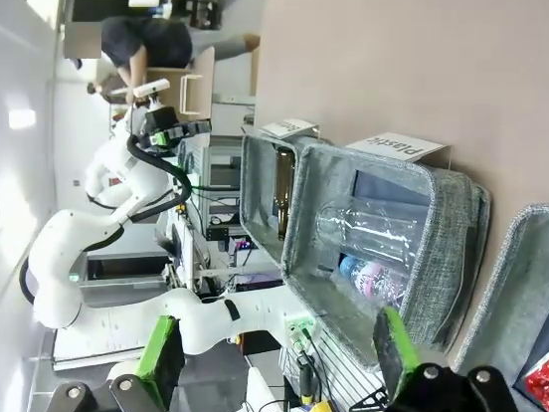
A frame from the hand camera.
Query: Could you work out the distance between point 22,135 and point 397,99, in centimeters?
Result: My estimate is 438 cm.
Query: Tell me the distance from the camera to point 222,217. Answer in centimeters.
Result: Somewhere near 277 cm.
Query: Which one is farther, camera-wise: point 49,130 or point 18,177?
Result: Point 49,130 lies farther out.
Query: nearer the camera? point 197,0 or point 397,99
Result: Should be point 397,99.
Query: So how far away from us is point 22,135 in this picture, in centimeters?
Result: 346 cm.
